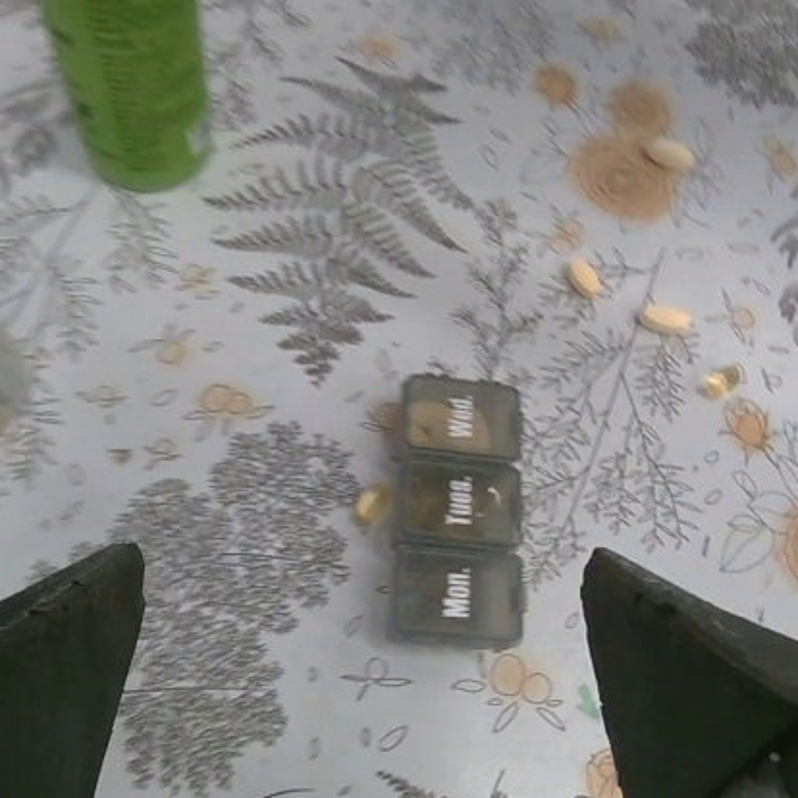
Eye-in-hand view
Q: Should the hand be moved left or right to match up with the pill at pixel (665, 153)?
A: right
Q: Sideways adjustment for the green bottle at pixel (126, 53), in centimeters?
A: left 7.4cm
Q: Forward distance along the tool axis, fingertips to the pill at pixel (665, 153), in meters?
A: about 0.227m
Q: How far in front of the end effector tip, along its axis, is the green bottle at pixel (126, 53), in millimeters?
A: about 165mm
